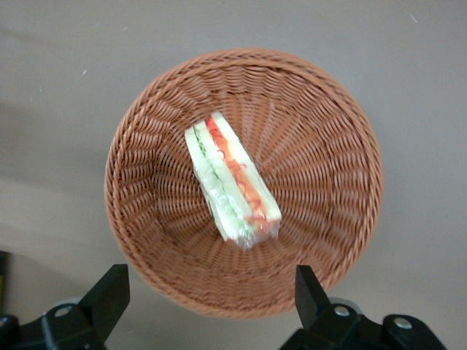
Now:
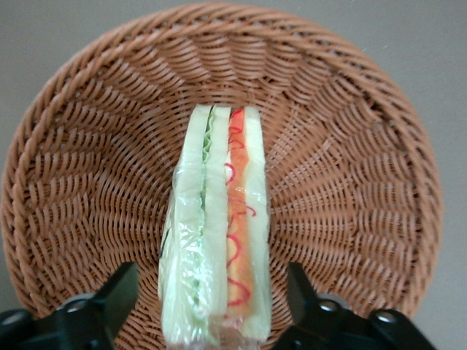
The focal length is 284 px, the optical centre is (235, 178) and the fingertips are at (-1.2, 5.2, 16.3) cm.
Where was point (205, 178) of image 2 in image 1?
[210, 163]
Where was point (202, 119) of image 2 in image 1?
[192, 136]
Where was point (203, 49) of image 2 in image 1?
[169, 100]
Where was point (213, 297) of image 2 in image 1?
[242, 210]
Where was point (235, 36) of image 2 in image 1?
[181, 83]
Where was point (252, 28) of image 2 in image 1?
[188, 74]
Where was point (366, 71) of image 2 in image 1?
[261, 55]
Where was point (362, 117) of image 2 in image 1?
[277, 79]
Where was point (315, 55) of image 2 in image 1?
[228, 65]
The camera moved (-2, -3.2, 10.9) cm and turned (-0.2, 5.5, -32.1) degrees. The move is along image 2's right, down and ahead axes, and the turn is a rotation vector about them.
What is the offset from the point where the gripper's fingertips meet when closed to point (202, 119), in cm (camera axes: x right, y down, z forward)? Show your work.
Same point in image 1: (192, 136)
Lens distortion: small
Corrected for the turn = (192, 136) rotated by (0.2, -5.5, 32.1) degrees = (195, 110)
Disparity in y = 110 - 119 = -9 px, too small to triangulate
Depth ≈ 19.1 cm
Right of the camera = (x - centre x) × depth / focal length = (202 - 235) × 19.1 / 284 = -2.2 cm
Down from the camera = (y - centre y) × depth / focal length = (119 - 178) × 19.1 / 284 = -4.0 cm
Offset = (right, down, depth) - fingertips = (-2.2, -4.0, 19.1) - (-1.2, 5.2, 16.3) = (-1.0, -9.2, 2.8) cm
Is that point where the fingertips would close? no
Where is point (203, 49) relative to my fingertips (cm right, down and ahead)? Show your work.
Same point in image 1: (169, 100)
Lens distortion: small
Corrected for the turn = (169, 100) rotated by (0.2, -5.5, 32.1) degrees = (194, 66)
Disparity in y = 66 - 49 = 17 px
Pixels from centre = 66 - 178 = -112 px
Depth = (focal length × move down - pixels from centre × move ahead) / disparity = (284 × (-3.2) - (-112) × 10.9) / 17 = (-908.8 - (-1220.8)) / 17 = 312 / 17 = 18.4 cm
Right of the camera = (x - centre x) × depth / focal length = (203 - 235) × 18.4 / 284 = -2.1 cm
Down from the camera = (y - centre y) × depth / focal length = (49 - 178) × 18.4 / 284 = -8.4 cm
Offset = (right, down, depth) - fingertips = (-2.1, -8.4, 18.4) - (-1.2, 5.2, 16.3) = (-0.9, -13.6, 2.1) cm
Is that point where the fingertips would close? no
